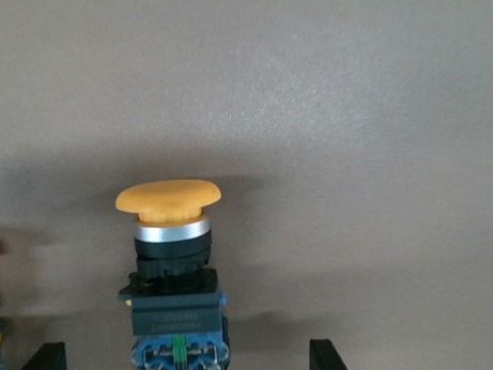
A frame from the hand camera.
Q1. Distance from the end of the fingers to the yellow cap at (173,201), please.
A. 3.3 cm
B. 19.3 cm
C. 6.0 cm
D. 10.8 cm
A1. C

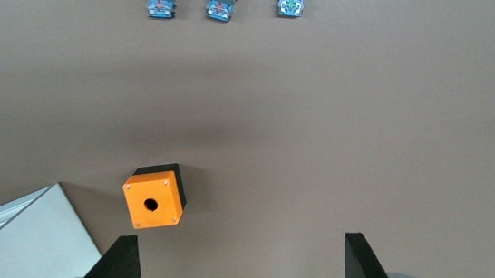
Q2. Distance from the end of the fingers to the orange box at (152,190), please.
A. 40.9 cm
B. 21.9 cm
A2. A

